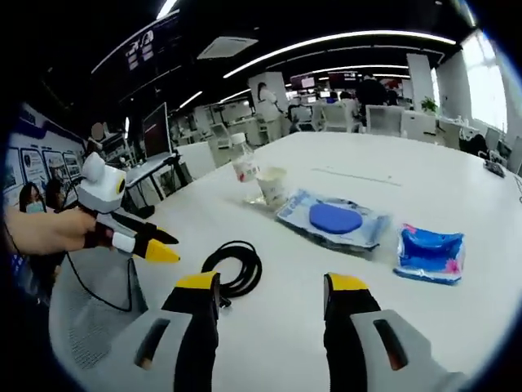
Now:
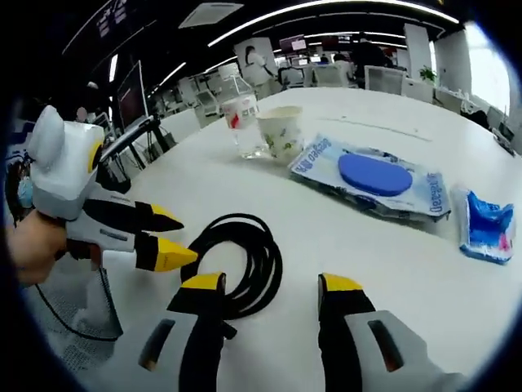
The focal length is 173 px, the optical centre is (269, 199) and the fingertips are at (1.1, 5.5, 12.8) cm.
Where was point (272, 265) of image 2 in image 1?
[255, 268]
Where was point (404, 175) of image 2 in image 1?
[356, 219]
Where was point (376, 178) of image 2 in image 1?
[333, 221]
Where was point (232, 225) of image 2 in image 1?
[234, 248]
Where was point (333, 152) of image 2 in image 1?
[309, 201]
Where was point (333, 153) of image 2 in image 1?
[309, 202]
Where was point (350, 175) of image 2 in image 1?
[314, 219]
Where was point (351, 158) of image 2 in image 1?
[319, 207]
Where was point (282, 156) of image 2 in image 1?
[272, 204]
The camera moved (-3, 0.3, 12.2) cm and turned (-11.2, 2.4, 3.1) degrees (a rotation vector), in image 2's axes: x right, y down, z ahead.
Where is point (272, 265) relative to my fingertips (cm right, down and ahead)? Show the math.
Match in image 1: (255, 268)
Lens distortion: too large to triangulate
Depth by eye ≈ 14.6 cm
Right of the camera ≈ 0.3 cm
Down from the camera ≈ 5.9 cm
From the fingertips = (right, down, depth) − fingertips = (0.3, 5.9, 14.6) − (1.1, 5.5, 12.8) = (-0.8, 0.4, 1.8) cm
Would closing now pinch that exact spot? no
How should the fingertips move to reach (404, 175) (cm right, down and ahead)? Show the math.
Match in image 1: (356, 219)
Lens distortion: too large to triangulate
Depth by eye ≈ 17.5 cm
Right of the camera ≈ 18.0 cm
Down from the camera ≈ -3.1 cm
From the fingertips = (right, down, depth) − fingertips = (18.0, -3.1, 17.5) − (1.1, 5.5, 12.8) = (16.9, -8.6, 4.7) cm
Would closing now pinch that exact spot? no
